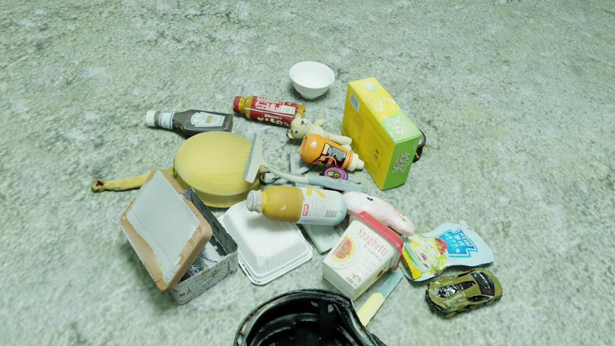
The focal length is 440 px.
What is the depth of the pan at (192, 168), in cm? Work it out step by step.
Endpoints: (91, 184), (261, 185)
Physical size ≈ 35.7 cm
Apparent size = √((261 − 91)² + (185 − 184)²) = 170 px
Depth = focal length × physical size / apparent size = 440 × 35.7 / 170 = 92.4 cm
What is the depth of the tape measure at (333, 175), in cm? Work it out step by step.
Endpoints: (319, 174), (348, 174)
Physical size ≈ 6.3 cm
Apparent size = 348 − 319 = 29 px
Depth = focal length × physical size / apparent size = 440 × 6.3 / 29 = 95.6 cm
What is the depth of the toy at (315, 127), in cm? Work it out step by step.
Endpoints: (286, 130), (351, 143)
Physical size ≈ 15.5 cm
Apparent size = √((351 − 286)² + (143 − 130)²) = 66 px
Depth = focal length × physical size / apparent size = 440 × 15.5 / 66 = 103.3 cm
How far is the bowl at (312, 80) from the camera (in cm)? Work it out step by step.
Endpoints: (290, 76), (334, 76)
Physical size ≈ 11.9 cm
Apparent size = 334 − 290 = 44 px
Depth = focal length × physical size / apparent size = 440 × 11.9 / 44 = 119.0 cm
